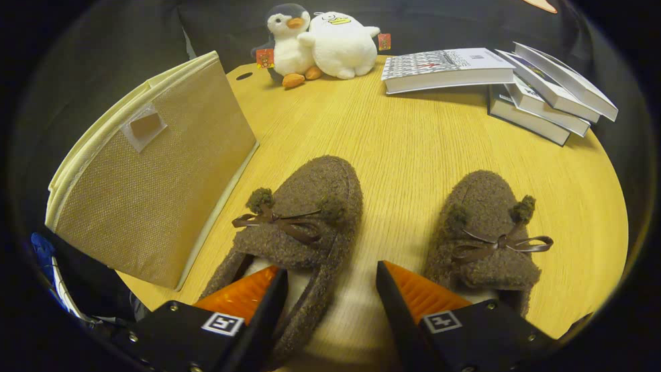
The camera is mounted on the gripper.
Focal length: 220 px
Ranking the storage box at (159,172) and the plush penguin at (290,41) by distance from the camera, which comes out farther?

the plush penguin

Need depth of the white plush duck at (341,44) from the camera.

13.8 inches

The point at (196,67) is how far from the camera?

6.3 inches

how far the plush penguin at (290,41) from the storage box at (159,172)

15.6 inches

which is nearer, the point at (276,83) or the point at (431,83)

the point at (431,83)

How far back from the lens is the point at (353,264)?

7.5 inches

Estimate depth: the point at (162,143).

6.0 inches

